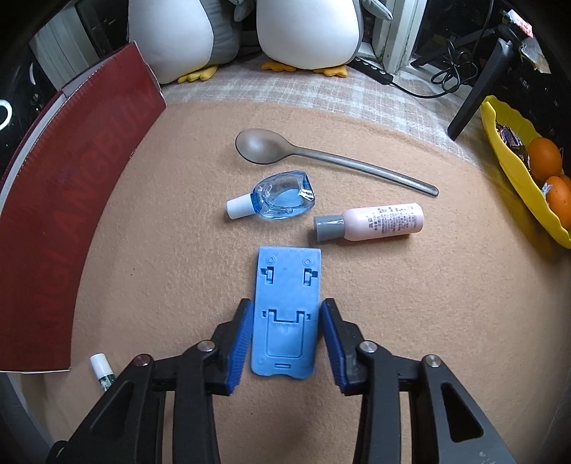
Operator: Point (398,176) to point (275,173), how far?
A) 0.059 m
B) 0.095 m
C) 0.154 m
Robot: B)
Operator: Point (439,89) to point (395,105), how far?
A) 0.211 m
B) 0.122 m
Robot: B)
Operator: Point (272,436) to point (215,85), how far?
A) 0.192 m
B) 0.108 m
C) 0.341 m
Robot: C)
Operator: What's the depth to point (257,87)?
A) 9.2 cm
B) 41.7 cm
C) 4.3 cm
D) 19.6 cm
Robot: D)
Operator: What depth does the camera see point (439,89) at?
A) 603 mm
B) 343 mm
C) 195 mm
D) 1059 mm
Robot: C)
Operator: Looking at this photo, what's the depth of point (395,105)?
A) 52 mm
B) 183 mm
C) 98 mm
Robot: B)
